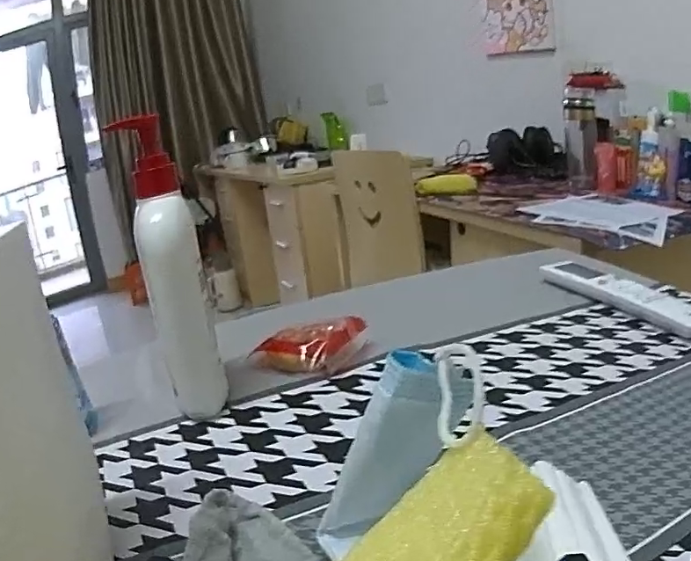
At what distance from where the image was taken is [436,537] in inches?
4.38

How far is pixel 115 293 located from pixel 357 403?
11.734ft

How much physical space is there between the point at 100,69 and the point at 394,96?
7.193ft

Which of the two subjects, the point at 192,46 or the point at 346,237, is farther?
the point at 192,46

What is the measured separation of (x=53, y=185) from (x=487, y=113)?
3030 millimetres

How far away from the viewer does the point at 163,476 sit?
28.4cm

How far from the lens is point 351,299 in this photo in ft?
1.74

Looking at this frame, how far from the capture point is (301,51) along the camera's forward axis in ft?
9.58

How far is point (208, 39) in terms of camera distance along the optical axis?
11.434 feet

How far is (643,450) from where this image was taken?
0.26 meters

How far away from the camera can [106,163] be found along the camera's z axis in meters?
3.39

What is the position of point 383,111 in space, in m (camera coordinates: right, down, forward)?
(0.157, -0.746, 2.283)

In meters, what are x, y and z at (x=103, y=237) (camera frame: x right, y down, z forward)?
(-1.702, -0.375, 3.592)

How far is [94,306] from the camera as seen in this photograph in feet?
11.03

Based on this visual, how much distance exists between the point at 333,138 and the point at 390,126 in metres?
0.45

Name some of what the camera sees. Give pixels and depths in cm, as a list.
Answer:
- blue face mask [387,443]: 19.8 cm
- pump bottle [178,294]: 31.7 cm
- red snack packet [309,338]: 38.9 cm

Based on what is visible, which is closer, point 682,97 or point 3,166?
point 682,97

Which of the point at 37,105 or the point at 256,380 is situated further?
the point at 37,105
